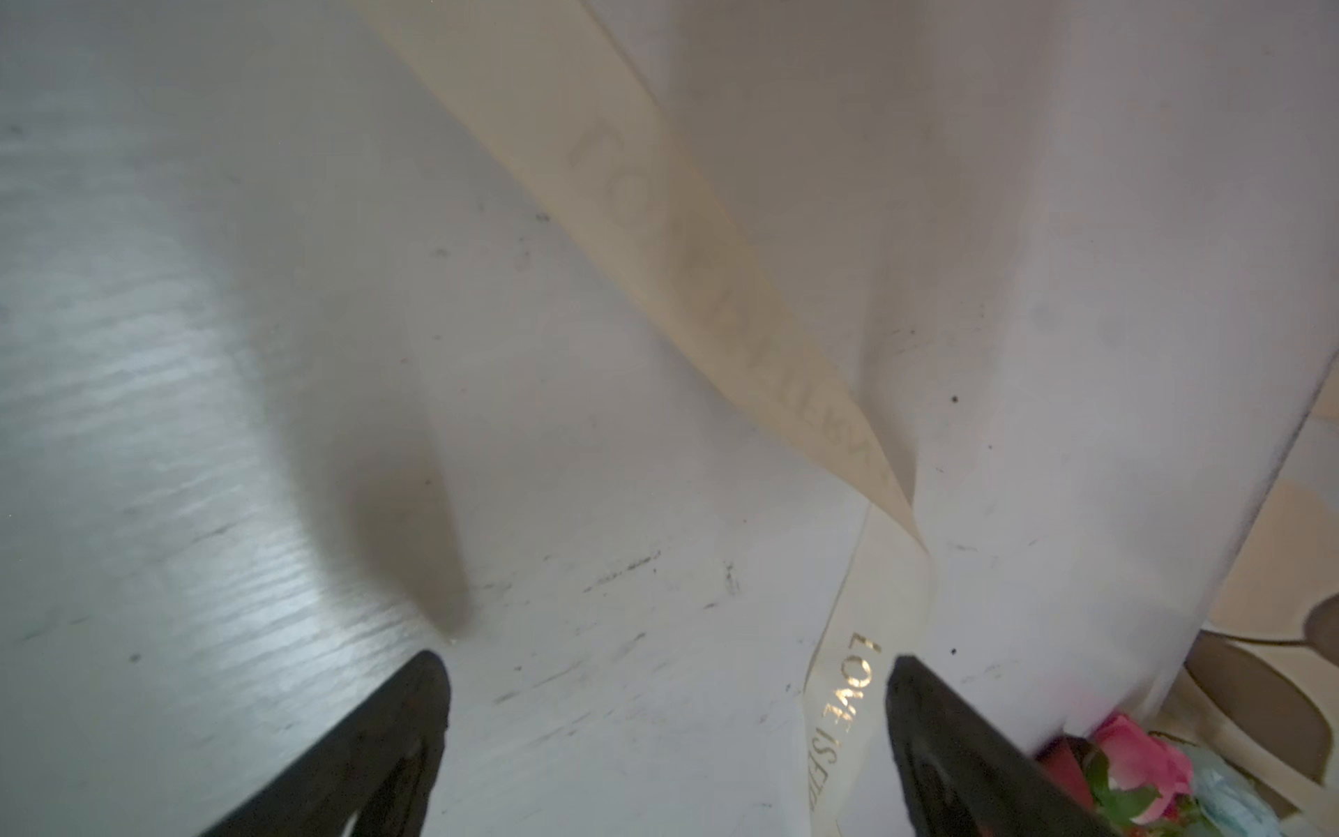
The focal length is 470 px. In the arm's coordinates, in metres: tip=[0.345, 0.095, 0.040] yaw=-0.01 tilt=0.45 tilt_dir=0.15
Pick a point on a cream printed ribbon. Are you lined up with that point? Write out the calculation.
Cream printed ribbon: pixel (537, 39)
Spot straight below the gripper: (614, 589)
Error right in the picture: about -0.008 m
Error up in the picture: about 0.106 m
Picture right, in the arm's axes = (cos(yaw), sin(yaw)) = (cos(-0.01), sin(-0.01)) = (1.000, -0.010)
Picture up, in the arm's axes = (-sin(yaw), cos(yaw)) = (0.010, 1.000)
Move = error right * picture right + error up * picture up = -0.008 * (1.000, -0.010) + 0.106 * (0.010, 1.000) = (-0.007, 0.106) m
Goal = tip + move = (0.345, 0.095) + (-0.007, 0.106) = (0.338, 0.201) m
Length of the move = sqrt((-0.007)^2 + 0.106^2) = 0.106 m
Lined up (within 0.02 m)? 0.106 >= 0.02, so no
